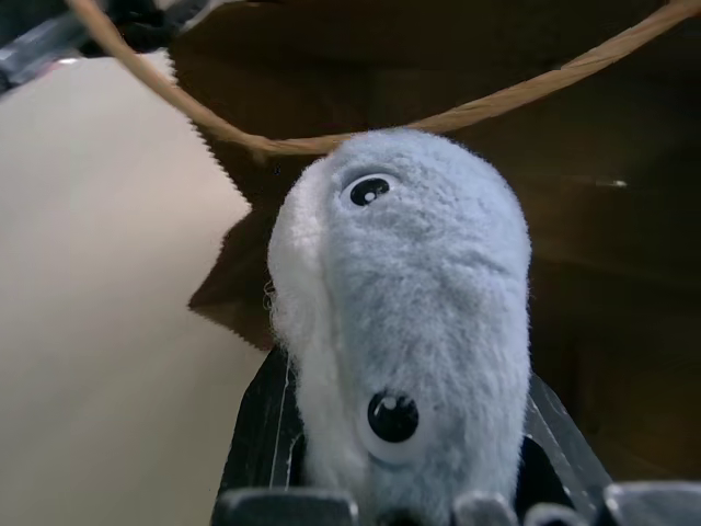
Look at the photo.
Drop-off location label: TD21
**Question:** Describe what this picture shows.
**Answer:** A gripper holds a fuzzy pale blue-grey and white plush toy with black-and-white eyes in front of a brown paper bag with a twisted cord handle, on a pale surface.

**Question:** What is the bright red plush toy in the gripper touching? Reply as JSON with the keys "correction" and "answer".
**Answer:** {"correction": "The plush toy is pale blue-grey and white, not bright red.", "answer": "It is between the dark jaws of the gripper."}

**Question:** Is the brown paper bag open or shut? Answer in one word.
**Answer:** Open

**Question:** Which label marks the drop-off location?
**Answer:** The drop-off location is labelled TD21.

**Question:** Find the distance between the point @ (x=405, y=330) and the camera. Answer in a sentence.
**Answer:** The distance between the lens and the point @ (x=405, y=330) is 5.7 cm.

